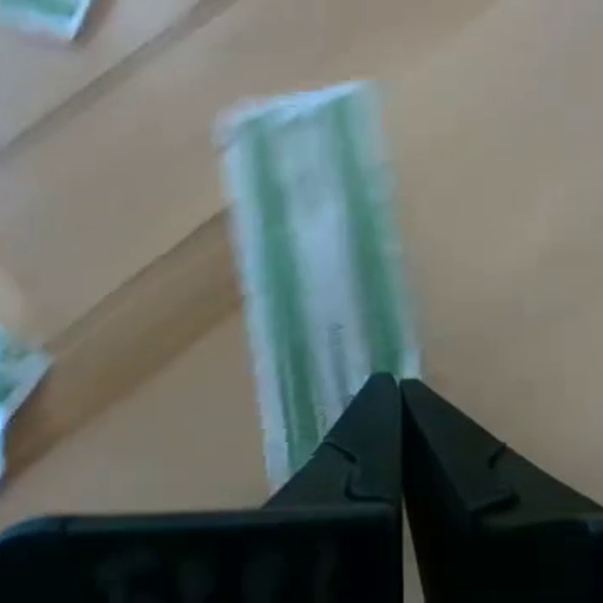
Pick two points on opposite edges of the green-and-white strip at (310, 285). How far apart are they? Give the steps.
Real size ~ 3.4 cm
Opposite edges: (247, 295), (401, 271)
Apparent size = sqrt((401 - 247)**2 + (295 - 271)**2) = 156 px
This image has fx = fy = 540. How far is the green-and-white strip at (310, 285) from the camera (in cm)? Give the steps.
Depth = focal length * real size / apparent size = 540 * 3.4 / 156 = 11.8 cm
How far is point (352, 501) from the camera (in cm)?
6.1
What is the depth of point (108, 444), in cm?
11.7
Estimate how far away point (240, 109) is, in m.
0.130
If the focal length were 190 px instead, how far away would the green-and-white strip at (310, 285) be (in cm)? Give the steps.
Depth = focal length * real size / apparent size = 190 * 3.4 / 156 = 4.1 cm
